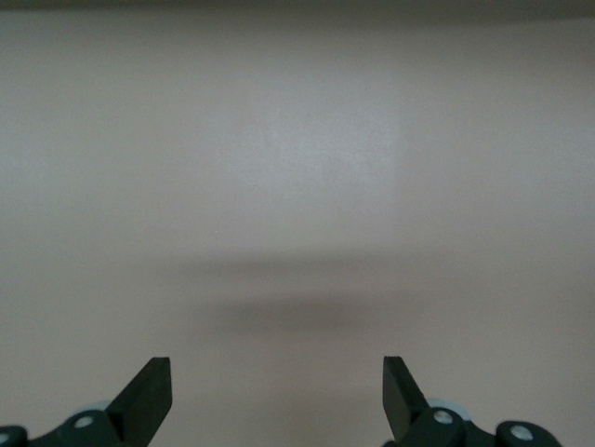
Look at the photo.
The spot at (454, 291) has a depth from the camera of 55.6 cm.
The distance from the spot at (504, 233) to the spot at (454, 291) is 11.7 cm.
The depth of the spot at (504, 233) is 54.8 cm.
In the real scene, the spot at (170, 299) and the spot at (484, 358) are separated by 50.2 cm, point to point.
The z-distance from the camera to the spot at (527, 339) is 56.3 cm.
